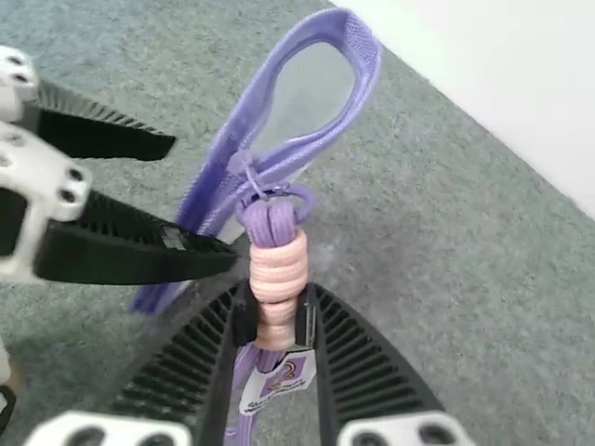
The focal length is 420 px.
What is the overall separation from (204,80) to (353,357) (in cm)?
39.1

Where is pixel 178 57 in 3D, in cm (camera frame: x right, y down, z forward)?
(-13.1, -17.2, 43.3)

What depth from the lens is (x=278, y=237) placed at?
0.12 meters

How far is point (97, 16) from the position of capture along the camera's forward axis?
1.428ft

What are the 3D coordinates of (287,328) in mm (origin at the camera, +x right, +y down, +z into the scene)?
(-6, 32, 127)

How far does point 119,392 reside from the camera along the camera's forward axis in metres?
0.08

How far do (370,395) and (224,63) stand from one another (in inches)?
16.66

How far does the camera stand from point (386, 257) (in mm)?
374

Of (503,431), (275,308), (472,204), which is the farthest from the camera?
(472,204)

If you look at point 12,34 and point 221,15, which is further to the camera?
point 221,15

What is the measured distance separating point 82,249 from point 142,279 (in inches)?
0.81

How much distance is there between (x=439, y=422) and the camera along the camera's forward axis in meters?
0.07

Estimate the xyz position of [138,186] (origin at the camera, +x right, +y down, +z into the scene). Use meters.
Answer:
(-0.141, -0.032, 0.355)

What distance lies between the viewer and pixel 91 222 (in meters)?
0.12

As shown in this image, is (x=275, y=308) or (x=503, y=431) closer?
(x=275, y=308)

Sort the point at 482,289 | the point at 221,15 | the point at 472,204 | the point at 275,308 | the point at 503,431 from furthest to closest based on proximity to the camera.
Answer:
the point at 221,15 → the point at 472,204 → the point at 482,289 → the point at 503,431 → the point at 275,308

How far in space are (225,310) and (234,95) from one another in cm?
35.1

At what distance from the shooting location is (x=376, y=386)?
0.09 m

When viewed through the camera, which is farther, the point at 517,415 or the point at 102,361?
the point at 517,415

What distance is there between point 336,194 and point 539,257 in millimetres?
209

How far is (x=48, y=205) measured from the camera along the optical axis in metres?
0.11

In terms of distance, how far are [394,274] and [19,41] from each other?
41.6cm

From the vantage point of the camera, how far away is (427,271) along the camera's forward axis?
377 millimetres
